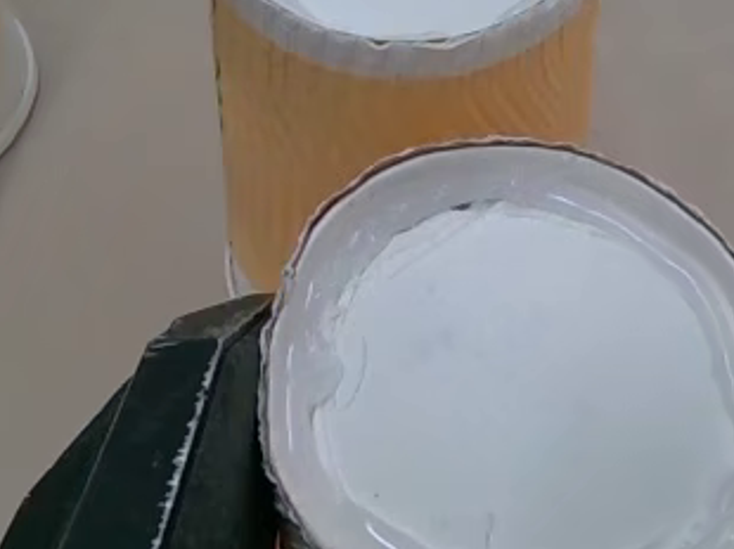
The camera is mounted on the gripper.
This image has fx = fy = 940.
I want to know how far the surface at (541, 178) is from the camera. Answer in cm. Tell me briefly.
The surface at (541, 178) appears at a camera distance of 9.8 centimetres.

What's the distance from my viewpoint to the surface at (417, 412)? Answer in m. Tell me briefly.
The camera sees the surface at (417, 412) at a depth of 0.083 metres.

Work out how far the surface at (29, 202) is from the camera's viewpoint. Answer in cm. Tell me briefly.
The range from the camera to the surface at (29, 202) is 20.9 centimetres.

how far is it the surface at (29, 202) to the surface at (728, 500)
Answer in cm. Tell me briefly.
Straight-line distance, the surface at (29, 202) to the surface at (728, 500): 17.3 centimetres.

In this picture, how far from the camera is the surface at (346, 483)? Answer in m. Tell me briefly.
From where the picture was taken, the surface at (346, 483) is about 0.079 metres away.

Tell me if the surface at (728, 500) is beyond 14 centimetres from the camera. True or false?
false

